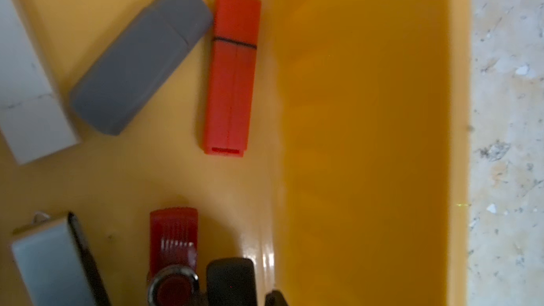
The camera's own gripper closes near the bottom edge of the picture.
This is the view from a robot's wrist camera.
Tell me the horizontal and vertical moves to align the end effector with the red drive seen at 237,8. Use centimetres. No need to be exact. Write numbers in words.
left zero centimetres, up nine centimetres
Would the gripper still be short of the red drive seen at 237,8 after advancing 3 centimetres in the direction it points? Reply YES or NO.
YES
